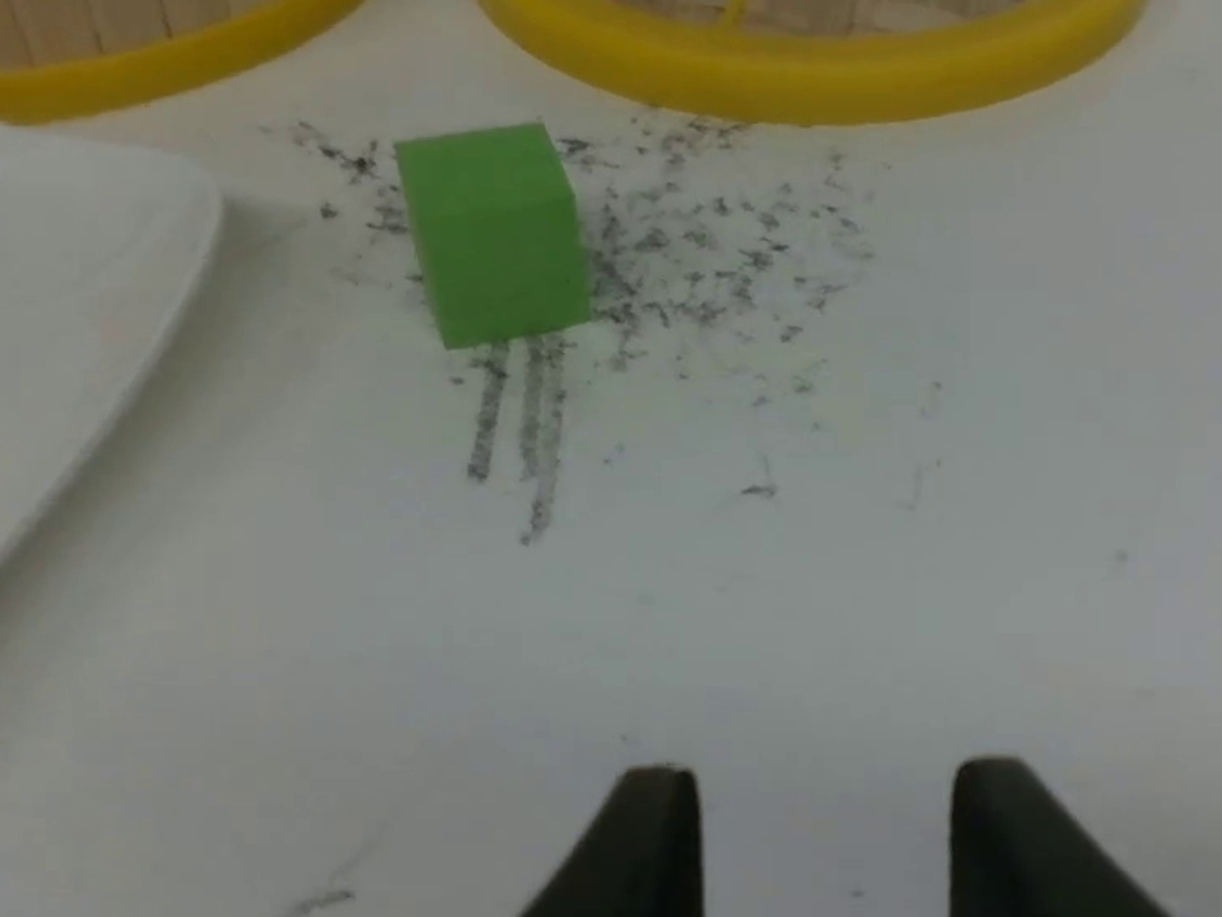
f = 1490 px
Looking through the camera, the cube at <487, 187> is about 33 centimetres away.
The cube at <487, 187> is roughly 4 centimetres across.
